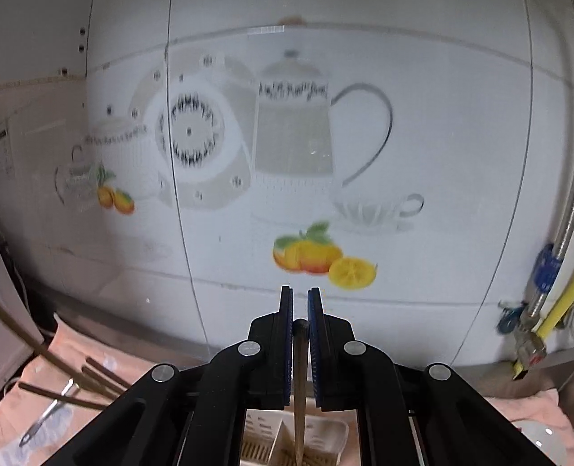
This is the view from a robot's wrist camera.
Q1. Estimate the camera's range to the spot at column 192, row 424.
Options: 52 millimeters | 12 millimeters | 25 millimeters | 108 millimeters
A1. 52 millimeters

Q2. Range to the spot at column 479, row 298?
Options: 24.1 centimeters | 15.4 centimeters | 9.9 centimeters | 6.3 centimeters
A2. 24.1 centimeters

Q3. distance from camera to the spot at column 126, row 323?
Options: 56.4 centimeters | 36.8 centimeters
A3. 36.8 centimeters

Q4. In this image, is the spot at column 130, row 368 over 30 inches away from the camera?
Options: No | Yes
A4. No

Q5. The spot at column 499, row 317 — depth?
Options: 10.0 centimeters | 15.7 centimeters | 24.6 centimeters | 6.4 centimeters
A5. 24.6 centimeters

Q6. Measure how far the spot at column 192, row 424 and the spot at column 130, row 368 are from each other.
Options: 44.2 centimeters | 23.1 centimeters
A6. 44.2 centimeters

